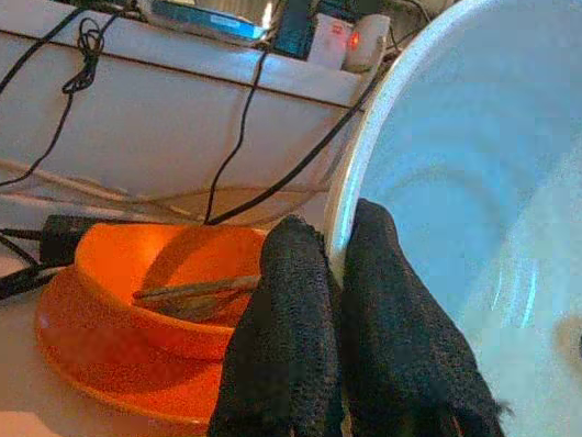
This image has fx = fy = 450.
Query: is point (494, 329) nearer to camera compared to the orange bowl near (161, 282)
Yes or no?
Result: Yes.
